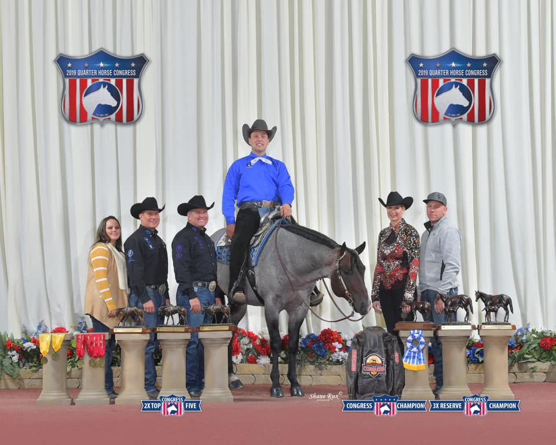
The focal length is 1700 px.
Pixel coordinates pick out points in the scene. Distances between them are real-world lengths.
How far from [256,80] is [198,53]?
0.79 metres

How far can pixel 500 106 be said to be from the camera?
19906 mm

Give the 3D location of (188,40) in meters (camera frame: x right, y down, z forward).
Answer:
(-1.06, -2.14, 20.06)

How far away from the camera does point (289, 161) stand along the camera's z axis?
1956cm

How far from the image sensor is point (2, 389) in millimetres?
17844

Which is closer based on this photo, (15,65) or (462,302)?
(462,302)

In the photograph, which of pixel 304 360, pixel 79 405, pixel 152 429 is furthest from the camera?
pixel 304 360

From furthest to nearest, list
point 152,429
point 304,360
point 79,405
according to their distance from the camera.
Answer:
point 304,360 > point 79,405 > point 152,429

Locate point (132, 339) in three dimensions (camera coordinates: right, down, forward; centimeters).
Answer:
(-115, 93, 1348)

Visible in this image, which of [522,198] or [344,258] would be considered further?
[522,198]

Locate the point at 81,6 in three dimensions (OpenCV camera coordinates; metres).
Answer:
(-2.31, -2.55, 20.03)

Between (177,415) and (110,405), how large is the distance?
2099 millimetres

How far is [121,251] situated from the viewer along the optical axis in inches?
610

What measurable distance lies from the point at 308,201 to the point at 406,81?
6.26ft

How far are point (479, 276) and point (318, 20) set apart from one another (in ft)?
11.6

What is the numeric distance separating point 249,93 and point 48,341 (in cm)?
646

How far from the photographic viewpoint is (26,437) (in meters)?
9.46

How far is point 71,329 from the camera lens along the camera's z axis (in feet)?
63.0

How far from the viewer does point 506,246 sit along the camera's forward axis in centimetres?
1950

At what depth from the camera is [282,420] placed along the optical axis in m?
10.7

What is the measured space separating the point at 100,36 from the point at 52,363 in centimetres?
689

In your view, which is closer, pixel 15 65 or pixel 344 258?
pixel 344 258

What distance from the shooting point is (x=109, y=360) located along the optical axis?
1459cm
